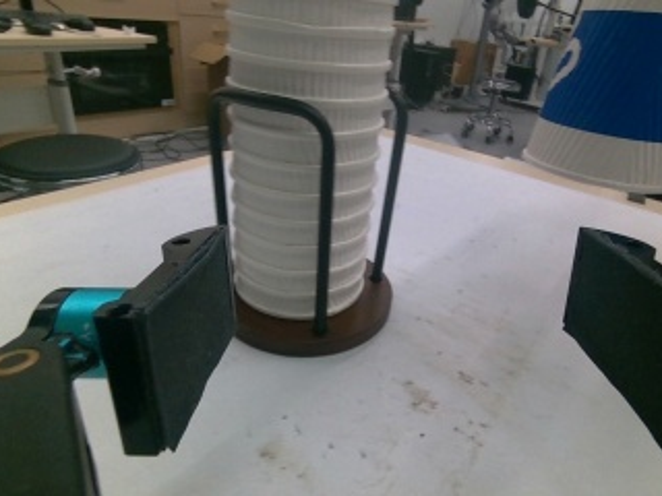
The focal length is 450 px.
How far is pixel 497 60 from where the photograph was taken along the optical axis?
4.08 meters

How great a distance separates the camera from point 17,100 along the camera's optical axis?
1.65m

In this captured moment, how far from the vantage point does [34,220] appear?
351 millimetres

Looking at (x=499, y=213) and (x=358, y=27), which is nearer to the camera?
(x=358, y=27)

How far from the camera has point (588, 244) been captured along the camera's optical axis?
0.10 meters

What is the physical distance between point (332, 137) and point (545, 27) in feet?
14.39

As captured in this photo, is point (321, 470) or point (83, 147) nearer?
point (321, 470)

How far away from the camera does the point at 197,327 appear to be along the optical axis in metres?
0.09

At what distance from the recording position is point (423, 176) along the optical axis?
1.665 feet

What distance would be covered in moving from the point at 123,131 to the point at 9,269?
254.2 cm

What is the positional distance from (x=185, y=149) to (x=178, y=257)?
8.441 feet

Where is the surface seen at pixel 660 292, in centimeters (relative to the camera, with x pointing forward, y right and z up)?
(7.2, 5.6, -0.8)

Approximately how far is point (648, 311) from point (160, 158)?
98.29 inches

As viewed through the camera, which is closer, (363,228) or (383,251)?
(363,228)

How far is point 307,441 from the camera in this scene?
0.19 metres

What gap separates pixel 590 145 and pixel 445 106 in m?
4.16

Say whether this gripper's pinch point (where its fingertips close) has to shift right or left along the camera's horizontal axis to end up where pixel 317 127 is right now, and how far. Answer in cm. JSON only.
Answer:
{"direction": "left", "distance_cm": 2.2}

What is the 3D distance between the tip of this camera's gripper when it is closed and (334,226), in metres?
0.11

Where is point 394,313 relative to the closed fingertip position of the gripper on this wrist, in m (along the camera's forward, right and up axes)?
(0.164, 0.022, -0.033)

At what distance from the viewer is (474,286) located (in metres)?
0.31

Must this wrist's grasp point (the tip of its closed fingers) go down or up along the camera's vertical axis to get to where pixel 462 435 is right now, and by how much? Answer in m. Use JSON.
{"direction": "down", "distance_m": 0.077}

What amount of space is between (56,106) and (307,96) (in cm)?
186.0

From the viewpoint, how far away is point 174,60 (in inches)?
103.18

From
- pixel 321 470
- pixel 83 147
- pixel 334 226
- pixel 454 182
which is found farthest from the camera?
pixel 83 147

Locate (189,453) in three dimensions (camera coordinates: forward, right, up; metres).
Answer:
(0.185, -0.057, -0.083)

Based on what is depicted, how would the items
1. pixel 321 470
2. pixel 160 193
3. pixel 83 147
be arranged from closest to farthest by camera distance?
pixel 321 470
pixel 160 193
pixel 83 147

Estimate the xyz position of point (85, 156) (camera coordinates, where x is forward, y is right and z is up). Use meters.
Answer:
(1.085, -0.572, 0.216)
